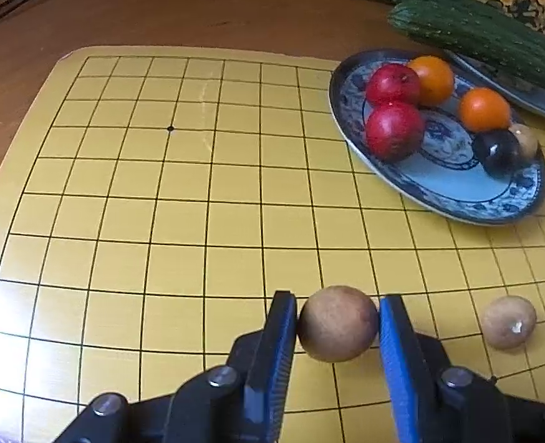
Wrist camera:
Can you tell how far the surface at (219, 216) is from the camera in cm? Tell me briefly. Roughly 16.7 centimeters from the viewpoint.
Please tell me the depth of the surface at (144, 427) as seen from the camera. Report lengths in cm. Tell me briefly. Looks like 7.4 centimeters.
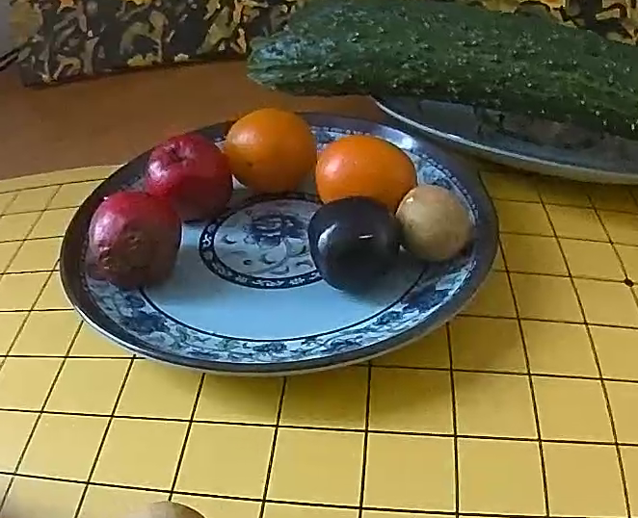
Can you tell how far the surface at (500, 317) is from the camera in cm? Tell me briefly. Roughly 18.2 centimeters from the viewpoint.
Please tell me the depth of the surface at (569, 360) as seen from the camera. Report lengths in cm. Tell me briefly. Looks like 16.7 centimeters.
